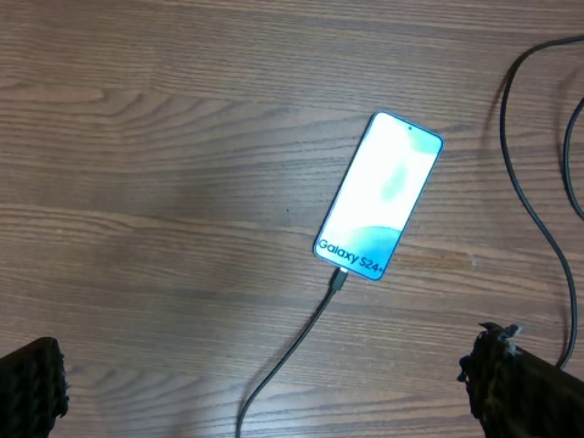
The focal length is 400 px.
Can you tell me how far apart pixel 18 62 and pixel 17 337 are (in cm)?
28.0

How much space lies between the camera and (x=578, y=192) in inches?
16.91

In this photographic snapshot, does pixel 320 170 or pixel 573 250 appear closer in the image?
pixel 320 170

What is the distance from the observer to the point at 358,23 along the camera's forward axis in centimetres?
39.9

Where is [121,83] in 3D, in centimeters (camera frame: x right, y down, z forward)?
(-17.1, -13.5, 37.9)

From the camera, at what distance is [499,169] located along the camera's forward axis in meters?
0.421

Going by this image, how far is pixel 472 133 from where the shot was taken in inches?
16.37

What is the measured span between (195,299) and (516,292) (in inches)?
13.06

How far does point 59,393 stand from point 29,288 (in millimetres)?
365

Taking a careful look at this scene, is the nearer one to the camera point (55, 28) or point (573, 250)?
point (55, 28)

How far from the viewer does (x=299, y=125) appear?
1.308 ft

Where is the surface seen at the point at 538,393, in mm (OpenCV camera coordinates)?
(46, 33, 77)

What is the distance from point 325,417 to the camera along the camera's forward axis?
0.418 m

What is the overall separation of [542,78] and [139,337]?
48.6cm

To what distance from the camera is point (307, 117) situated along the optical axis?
0.399 m

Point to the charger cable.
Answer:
(291, 354)

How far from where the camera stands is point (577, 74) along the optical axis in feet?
1.387

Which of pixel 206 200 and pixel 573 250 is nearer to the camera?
pixel 206 200
